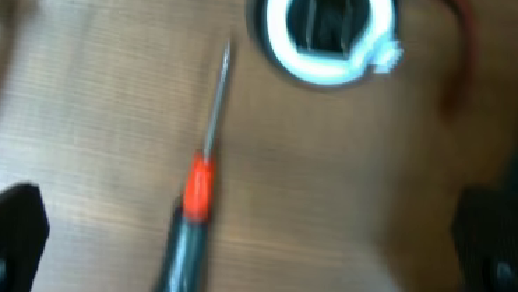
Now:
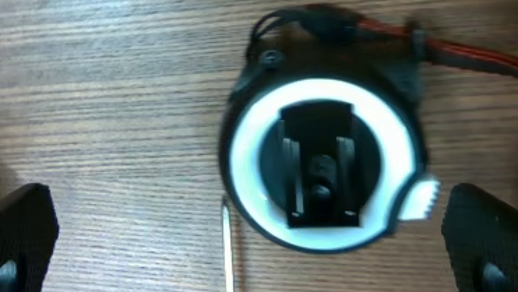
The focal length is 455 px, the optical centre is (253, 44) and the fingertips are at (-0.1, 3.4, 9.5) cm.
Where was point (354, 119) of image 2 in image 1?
out of view
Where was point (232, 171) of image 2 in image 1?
[267, 8]
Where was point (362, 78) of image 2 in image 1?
out of view
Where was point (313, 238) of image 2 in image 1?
[312, 66]
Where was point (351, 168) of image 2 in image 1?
[350, 22]
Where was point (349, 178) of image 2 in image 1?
[348, 28]
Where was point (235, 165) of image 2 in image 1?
[270, 4]
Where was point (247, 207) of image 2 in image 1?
[270, 36]
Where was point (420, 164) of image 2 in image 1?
[393, 31]
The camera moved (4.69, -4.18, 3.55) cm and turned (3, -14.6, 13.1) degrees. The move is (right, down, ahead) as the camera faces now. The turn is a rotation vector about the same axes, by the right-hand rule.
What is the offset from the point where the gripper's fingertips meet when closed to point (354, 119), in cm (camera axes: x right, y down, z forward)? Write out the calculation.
Match in image 1: out of view, so can't triangulate
Depth by eye ≈ 11.0 cm
Right of the camera = (x - centre x) * depth / focal length = (354 - 253) * 11.0 / 455 = 2.4 cm
Down from the camera = (y - centre y) * depth / focal length = (119 - 44) * 11.0 / 455 = 1.8 cm
From the fingertips = (right, down, depth) - fingertips = (2.4, 1.8, 11.0) - (-0.1, 3.4, 9.5) = (2.5, -1.6, 1.5) cm
Between the fingers? no
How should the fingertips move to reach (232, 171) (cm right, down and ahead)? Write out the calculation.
Match in image 1: (267, 8)
Lens distortion: small
With the camera's turn undone = (267, 8) rotated by (-3, 14.6, -13.1) degrees = (379, 15)
Disparity in y = 15 - 171 = -156 px
Pixels from centre = 15 - 44 = -29 px
Depth = (focal length * move down - pixels from centre * move ahead) / disparity = (455 * (-4.18) - (-29) * 3.55) / (-156) = (-1901.9 - (-102.95)) / (-156) = -1798.95 / (-156) = 11.5 cm
Right of the camera = (x - centre x) * depth / focal length = (232 - 253) * 11.5 / 455 = -0.5 cm
Down from the camera = (y - centre y) * depth / focal length = (171 - 44) * 11.5 / 455 = 3.2 cm
From the fingertips = (right, down, depth) - fingertips = (-0.5, 3.2, 11.5) - (-0.1, 3.4, 9.5) = (-0.4, -0.2, 2.0) cm
Between the fingers? no
